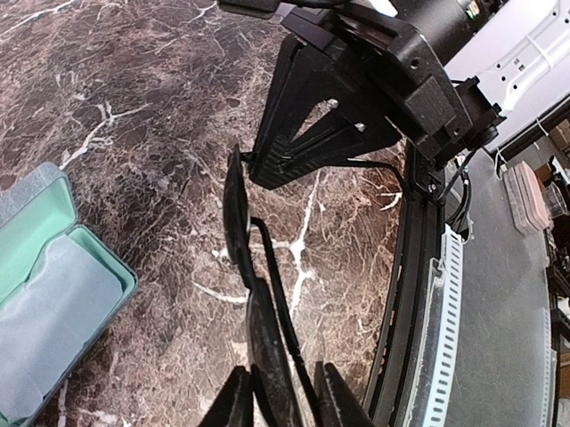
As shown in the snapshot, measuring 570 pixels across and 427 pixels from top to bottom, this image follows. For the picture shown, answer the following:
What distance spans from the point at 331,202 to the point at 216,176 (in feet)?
0.405

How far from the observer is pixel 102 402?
0.522 ft

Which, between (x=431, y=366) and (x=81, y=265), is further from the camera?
(x=431, y=366)

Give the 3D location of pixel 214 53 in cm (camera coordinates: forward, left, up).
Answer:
(35.5, 8.2, 21.0)

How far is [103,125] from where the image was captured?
0.250 meters

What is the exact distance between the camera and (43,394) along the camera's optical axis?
133mm

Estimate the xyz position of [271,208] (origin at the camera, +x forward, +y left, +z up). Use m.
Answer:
(0.286, 0.006, 0.006)

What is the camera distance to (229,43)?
0.378 m

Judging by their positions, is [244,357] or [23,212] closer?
[23,212]

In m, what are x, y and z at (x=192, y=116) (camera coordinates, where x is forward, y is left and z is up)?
(0.296, 0.087, 0.100)

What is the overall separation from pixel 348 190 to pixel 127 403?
0.297 metres

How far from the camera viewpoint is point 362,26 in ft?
0.335

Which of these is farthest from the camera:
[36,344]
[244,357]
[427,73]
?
[244,357]

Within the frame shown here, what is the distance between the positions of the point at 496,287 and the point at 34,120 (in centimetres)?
64.0

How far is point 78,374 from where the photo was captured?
0.161 metres

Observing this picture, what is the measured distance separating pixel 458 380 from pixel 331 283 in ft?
0.696

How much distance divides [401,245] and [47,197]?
1.123 feet

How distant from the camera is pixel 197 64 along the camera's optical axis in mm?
334

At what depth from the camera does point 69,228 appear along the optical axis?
0.606 ft

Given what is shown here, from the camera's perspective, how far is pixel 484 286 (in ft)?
1.233

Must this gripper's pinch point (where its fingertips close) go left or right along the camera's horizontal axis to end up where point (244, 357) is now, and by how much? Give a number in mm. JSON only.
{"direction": "left", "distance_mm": 28}

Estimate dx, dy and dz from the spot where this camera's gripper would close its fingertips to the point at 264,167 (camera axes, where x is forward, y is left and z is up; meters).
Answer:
(0.065, 0.009, 0.078)

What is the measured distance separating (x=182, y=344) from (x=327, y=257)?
154 millimetres

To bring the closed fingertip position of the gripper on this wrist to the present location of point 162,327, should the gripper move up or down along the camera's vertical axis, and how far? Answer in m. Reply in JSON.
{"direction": "down", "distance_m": 0.028}

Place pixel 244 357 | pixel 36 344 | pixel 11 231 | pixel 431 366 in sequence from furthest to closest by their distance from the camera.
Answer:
pixel 431 366
pixel 244 357
pixel 36 344
pixel 11 231

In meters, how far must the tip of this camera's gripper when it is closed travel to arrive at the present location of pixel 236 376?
0.023
